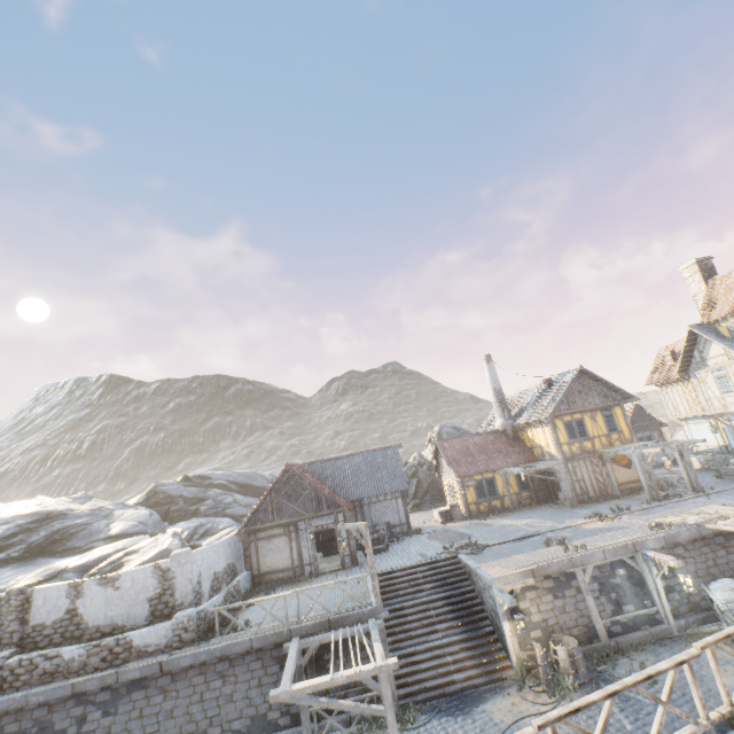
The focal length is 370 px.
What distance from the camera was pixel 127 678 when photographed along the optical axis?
42.0 ft

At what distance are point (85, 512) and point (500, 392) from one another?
33.2 meters

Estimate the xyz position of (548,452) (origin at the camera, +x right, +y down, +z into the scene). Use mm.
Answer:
(12901, 6064, 26047)

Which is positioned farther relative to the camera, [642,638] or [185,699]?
[642,638]

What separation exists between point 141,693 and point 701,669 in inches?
750

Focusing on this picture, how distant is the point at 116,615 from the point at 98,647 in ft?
3.82

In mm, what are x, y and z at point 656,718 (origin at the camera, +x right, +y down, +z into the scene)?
(4713, 5721, 5973)

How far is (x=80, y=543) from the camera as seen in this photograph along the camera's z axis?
23.5 metres

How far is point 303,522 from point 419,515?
1458 cm

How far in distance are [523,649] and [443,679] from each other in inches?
127

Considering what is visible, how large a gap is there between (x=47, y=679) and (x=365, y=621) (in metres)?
11.3

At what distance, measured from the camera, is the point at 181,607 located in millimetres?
14578

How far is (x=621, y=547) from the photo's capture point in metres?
15.3

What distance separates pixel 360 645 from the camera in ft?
44.9

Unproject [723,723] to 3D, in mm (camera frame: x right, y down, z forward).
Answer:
(6083, 6083, 6270)

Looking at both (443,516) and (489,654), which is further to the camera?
(443,516)

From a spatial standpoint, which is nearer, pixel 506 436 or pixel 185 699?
pixel 185 699

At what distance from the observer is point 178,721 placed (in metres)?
12.5

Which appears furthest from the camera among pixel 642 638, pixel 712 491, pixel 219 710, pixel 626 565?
pixel 712 491

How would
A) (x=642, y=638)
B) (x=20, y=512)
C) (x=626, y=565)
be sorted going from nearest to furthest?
1. (x=642, y=638)
2. (x=626, y=565)
3. (x=20, y=512)

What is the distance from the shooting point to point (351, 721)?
497 inches

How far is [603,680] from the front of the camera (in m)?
12.6

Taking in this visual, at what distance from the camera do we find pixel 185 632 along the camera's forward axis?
1350 cm
